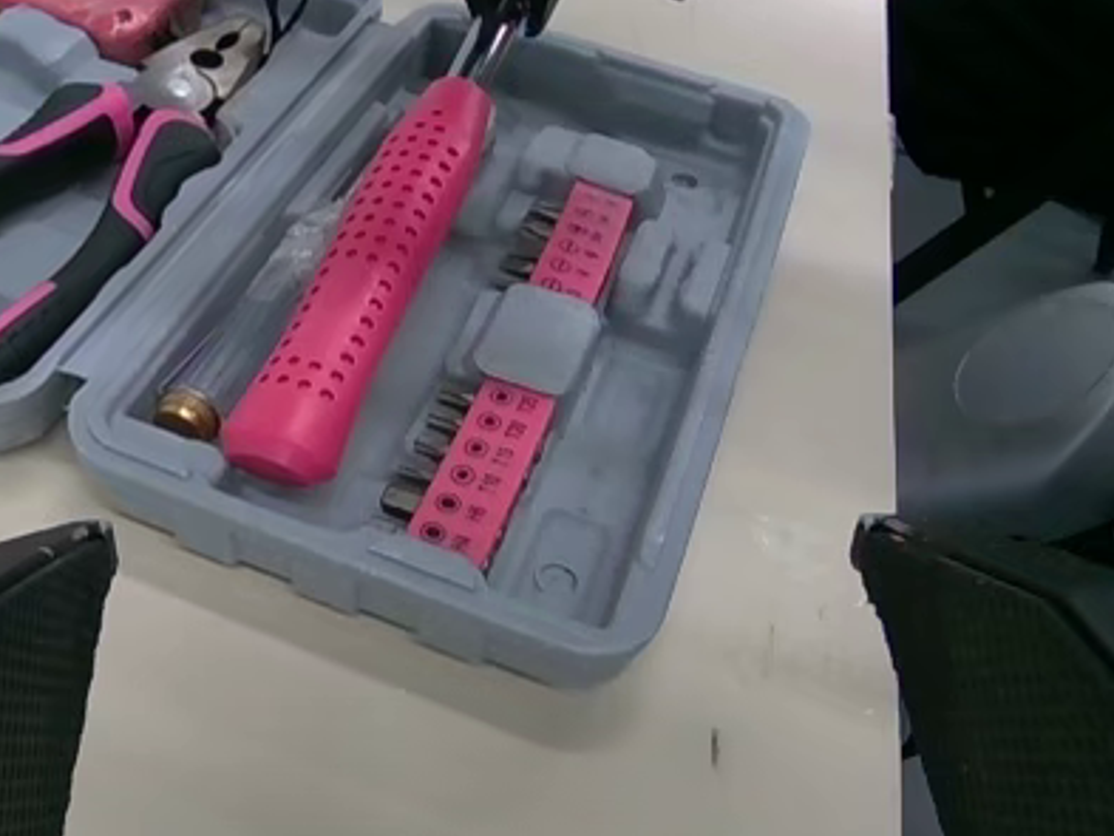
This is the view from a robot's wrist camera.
How far should the jaws open to grab the pink-handled screwdriver at [287, 432]?
0.02 m
What's the z-distance of the pink-handled screwdriver at [287, 432] from the camera?
0.21 m
